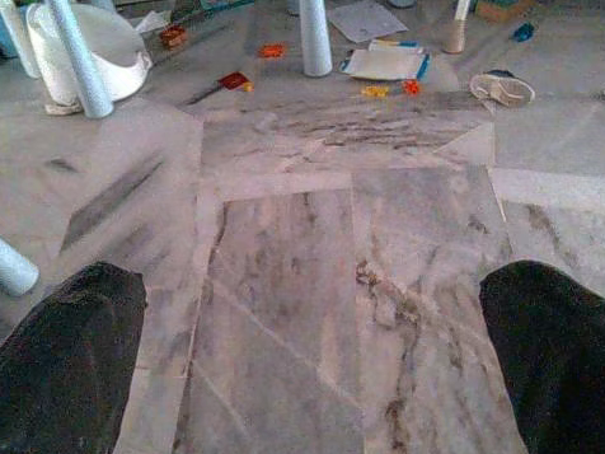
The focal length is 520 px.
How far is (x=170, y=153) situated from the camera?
4.439 ft

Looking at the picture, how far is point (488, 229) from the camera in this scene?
108.7 centimetres

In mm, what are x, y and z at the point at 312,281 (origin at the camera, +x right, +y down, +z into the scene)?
(19, 110, 1023)

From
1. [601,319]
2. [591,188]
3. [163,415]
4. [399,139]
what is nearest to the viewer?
[601,319]

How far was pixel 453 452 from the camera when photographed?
78.5 centimetres

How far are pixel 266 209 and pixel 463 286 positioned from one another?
455mm

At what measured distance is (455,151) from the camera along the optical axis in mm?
1265

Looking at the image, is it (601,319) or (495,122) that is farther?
(495,122)

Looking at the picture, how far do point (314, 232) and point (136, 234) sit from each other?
40.3 centimetres

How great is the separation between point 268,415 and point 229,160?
0.679m

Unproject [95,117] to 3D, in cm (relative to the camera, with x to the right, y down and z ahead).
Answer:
(-60.3, -31.8, 148.9)

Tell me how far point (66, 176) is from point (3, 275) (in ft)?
1.305

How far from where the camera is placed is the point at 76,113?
1.530 meters

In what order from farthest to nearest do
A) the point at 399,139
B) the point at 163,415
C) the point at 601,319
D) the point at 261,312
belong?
1. the point at 399,139
2. the point at 261,312
3. the point at 163,415
4. the point at 601,319

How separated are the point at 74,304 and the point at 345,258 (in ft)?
3.246

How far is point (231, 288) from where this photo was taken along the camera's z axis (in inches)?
40.37

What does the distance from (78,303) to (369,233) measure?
1.040m

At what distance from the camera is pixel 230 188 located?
1233 millimetres

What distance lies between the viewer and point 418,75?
1.507 m

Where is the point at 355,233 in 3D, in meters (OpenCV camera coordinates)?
(0.111, 0.015, 1.104)

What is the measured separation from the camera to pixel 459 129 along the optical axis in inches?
52.24

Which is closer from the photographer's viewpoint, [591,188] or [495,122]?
[591,188]

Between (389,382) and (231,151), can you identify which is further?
(231,151)
